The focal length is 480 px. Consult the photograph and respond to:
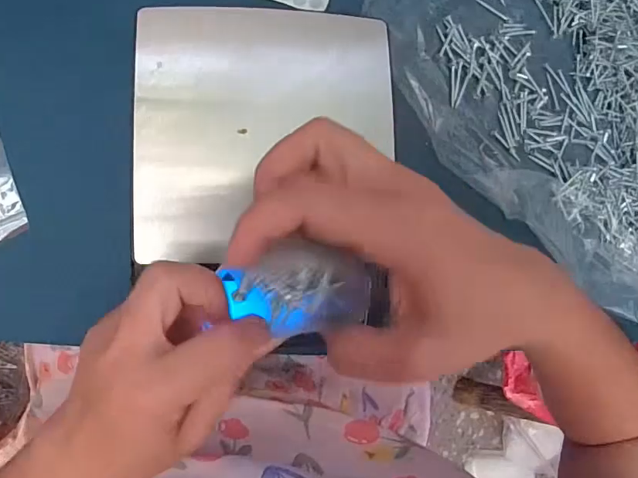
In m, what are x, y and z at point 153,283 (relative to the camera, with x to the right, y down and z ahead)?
(-0.063, 0.017, 0.175)

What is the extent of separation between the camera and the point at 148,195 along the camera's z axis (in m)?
0.259

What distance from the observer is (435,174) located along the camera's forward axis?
0.333m

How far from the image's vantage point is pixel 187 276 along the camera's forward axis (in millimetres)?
185

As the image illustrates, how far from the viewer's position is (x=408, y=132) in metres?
0.328

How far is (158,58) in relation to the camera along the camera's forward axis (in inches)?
10.12

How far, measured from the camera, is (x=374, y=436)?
0.326 meters

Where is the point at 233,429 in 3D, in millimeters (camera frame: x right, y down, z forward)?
(-56, 131, 304)

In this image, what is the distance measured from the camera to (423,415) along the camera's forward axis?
459 mm

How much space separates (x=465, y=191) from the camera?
0.345 metres

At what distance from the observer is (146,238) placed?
259mm
